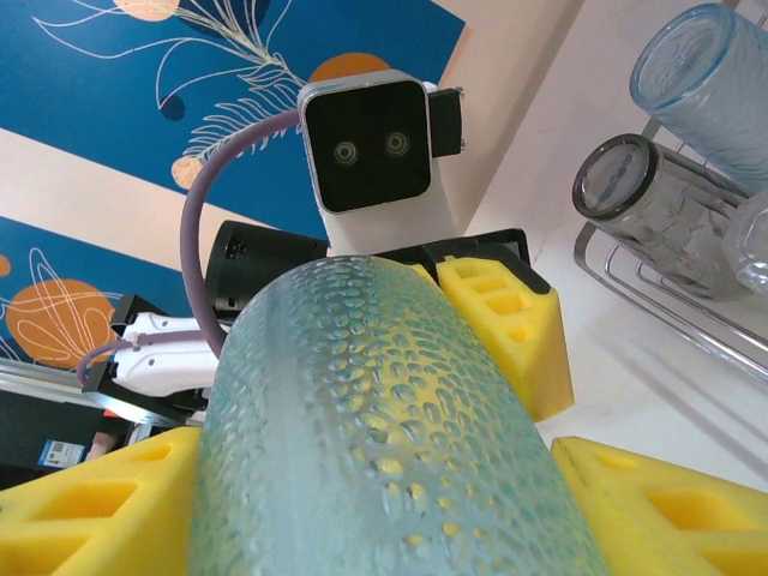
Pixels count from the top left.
I need the distance between the fingertips and the dish rack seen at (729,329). I need it in mm. Leave out the unit.
Answer: 382
